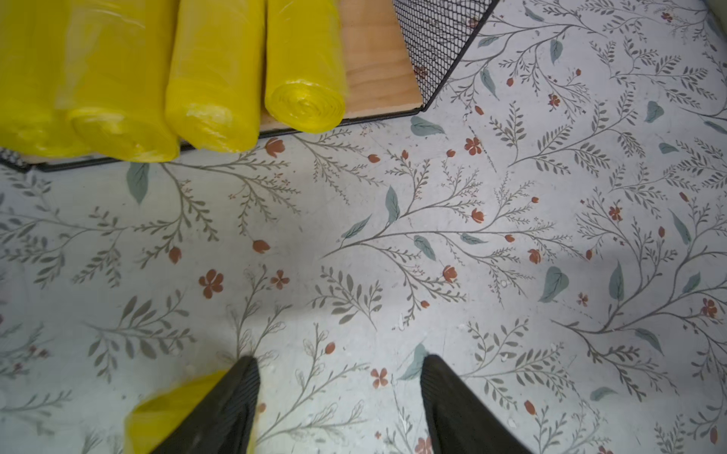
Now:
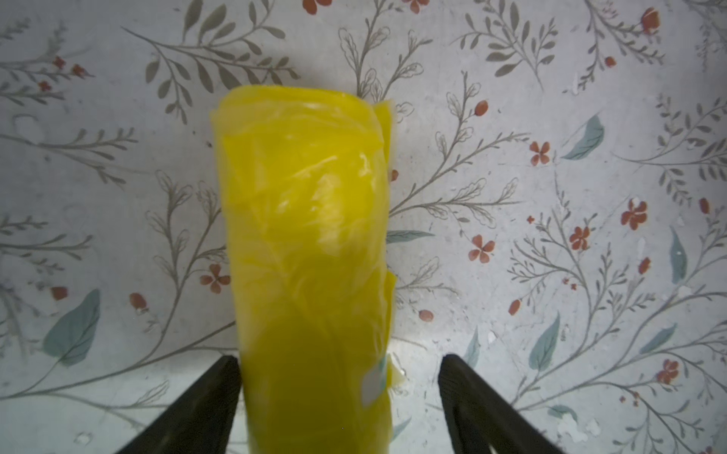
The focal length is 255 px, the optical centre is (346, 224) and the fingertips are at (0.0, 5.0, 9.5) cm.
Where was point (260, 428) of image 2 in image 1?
out of view
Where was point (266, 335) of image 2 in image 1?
out of view
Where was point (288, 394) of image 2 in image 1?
out of view
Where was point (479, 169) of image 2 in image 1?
[331, 396]
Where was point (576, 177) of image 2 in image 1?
[413, 394]
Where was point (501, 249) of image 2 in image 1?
out of view
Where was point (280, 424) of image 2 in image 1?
out of view
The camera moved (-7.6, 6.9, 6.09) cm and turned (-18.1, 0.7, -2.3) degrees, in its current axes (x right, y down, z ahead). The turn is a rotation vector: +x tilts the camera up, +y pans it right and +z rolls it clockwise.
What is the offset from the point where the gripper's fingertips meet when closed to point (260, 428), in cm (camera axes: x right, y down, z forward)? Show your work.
In image 1: out of view, so can't triangulate
Estimated depth ≈ 7.9 cm
Right of the camera ≈ -2.6 cm
Down from the camera ≈ 5.9 cm
Offset = (right, down, depth) - fingertips = (-2.6, 5.9, 7.9) - (0.0, 5.0, 9.5) = (-2.6, 0.9, -1.6) cm
Between the fingers? maybe
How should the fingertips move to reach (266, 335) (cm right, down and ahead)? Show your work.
In image 1: out of view, so can't triangulate
Estimated depth ≈ 7.8 cm
Right of the camera ≈ -2.4 cm
Down from the camera ≈ 3.2 cm
Offset = (right, down, depth) - fingertips = (-2.4, 3.2, 7.8) - (0.0, 5.0, 9.5) = (-2.4, -1.8, -1.7) cm
Between the fingers? no
